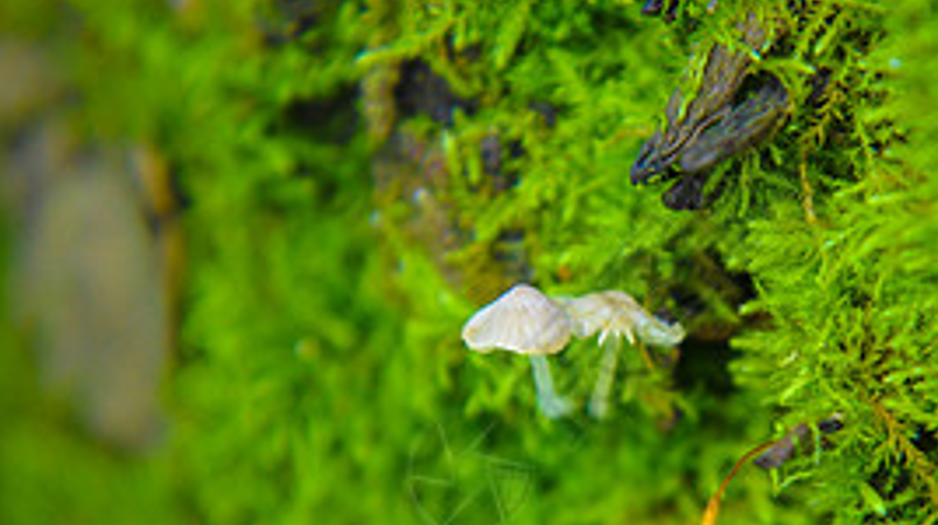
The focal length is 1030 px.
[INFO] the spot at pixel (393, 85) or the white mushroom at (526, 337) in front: the white mushroom at (526, 337)
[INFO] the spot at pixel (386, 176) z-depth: 0.116 metres
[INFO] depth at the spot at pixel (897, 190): 0.084 metres
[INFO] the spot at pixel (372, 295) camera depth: 0.117 metres
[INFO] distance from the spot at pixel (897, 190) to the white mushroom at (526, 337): 0.033 metres
